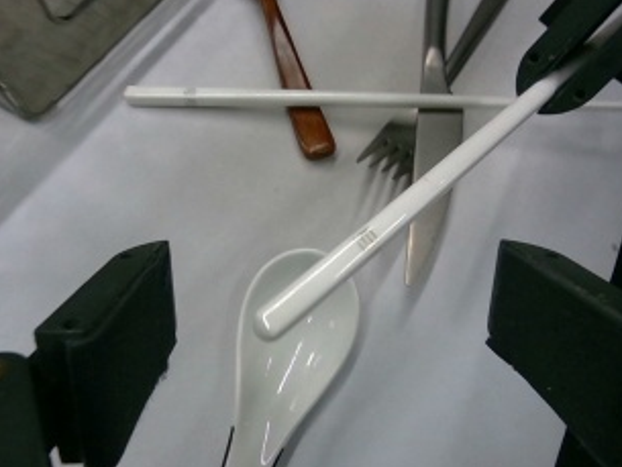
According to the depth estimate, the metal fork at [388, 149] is 0.21 metres from the camera.
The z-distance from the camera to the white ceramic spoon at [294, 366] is 0.16 metres.
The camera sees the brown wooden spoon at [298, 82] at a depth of 0.22 metres.
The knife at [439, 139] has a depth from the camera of 0.20 metres.
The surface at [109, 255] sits 0.18 metres from the camera.
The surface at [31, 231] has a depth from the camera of 0.18 metres.
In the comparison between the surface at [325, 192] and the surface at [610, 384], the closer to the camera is the surface at [610, 384].
